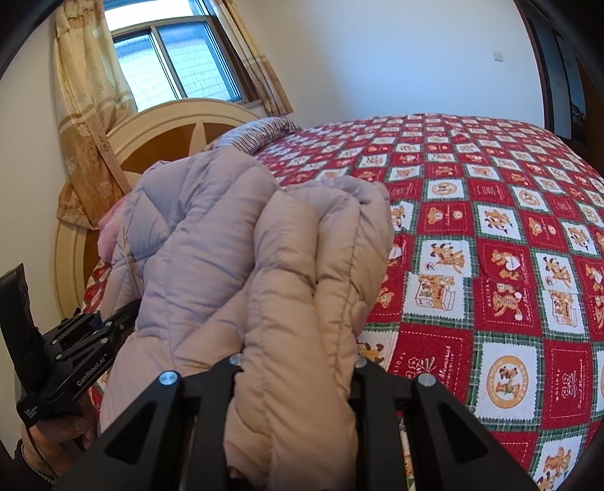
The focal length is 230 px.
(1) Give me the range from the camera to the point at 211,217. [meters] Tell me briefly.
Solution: Roughly 0.131 m.
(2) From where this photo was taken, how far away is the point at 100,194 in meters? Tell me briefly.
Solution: I'd say 0.787 m.
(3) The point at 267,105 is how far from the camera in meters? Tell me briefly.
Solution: Its depth is about 1.649 m.
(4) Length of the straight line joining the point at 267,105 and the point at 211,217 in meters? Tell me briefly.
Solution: Around 1.990 m.
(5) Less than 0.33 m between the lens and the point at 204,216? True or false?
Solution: true
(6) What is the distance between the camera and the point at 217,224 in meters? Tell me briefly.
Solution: I'd say 0.129 m.
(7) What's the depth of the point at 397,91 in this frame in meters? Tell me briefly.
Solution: Its depth is about 1.442 m.
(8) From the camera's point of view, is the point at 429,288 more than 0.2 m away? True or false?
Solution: true
